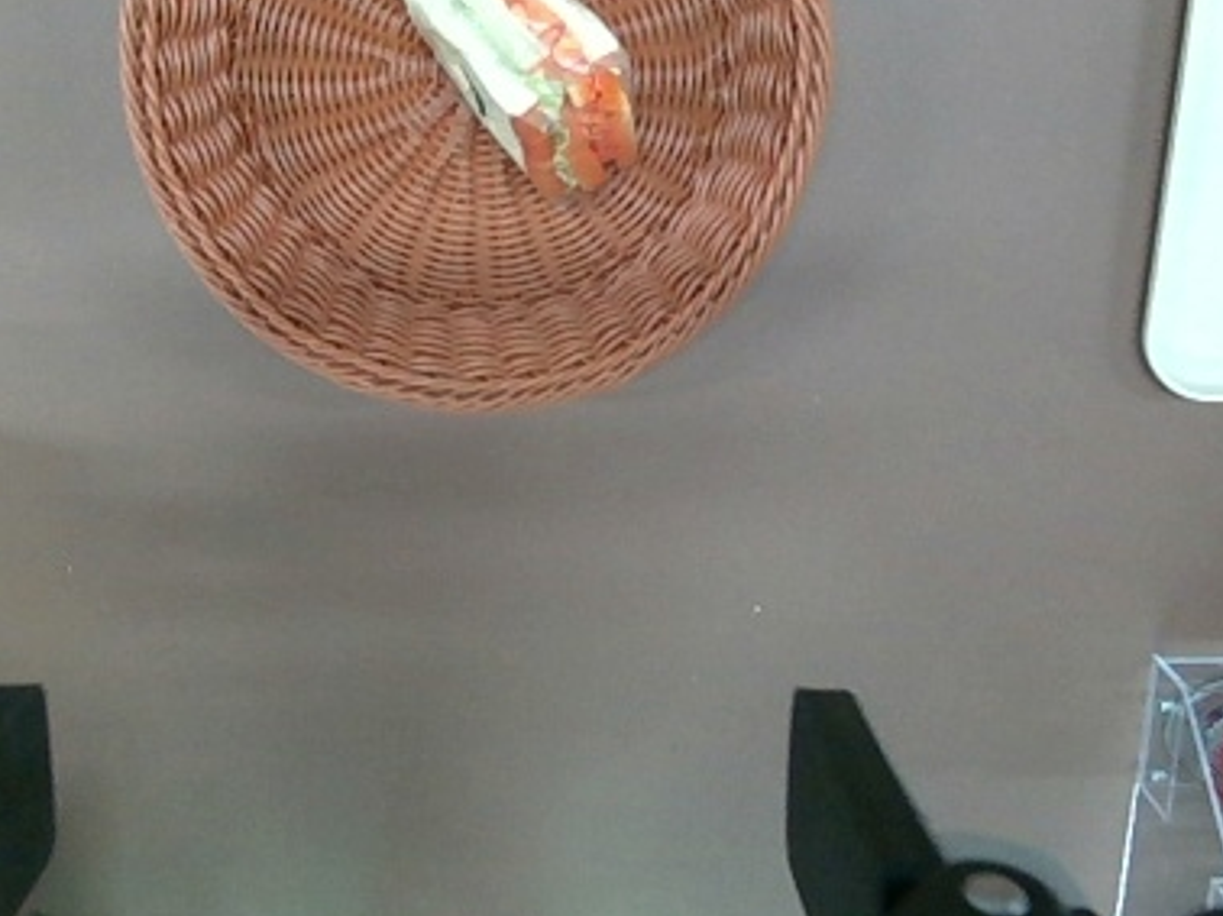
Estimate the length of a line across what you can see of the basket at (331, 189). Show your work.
Actual size ~ 28.9 cm
Edges: (124, 50), (826, 50)
Size in pixels = 826 - 124 = 702 px
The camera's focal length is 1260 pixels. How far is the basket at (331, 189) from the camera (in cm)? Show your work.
Distance from the camera = focal length * actual size / size in pixels = 1260 * 28.9 / 702 = 51.9 cm
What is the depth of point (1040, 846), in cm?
66.4
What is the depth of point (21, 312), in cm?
60.3
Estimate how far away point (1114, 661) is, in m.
0.636
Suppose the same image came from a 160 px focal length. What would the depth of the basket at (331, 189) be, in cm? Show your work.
Distance from the camera = focal length * actual size / size in pixels = 160 * 28.9 / 702 = 6.6 cm
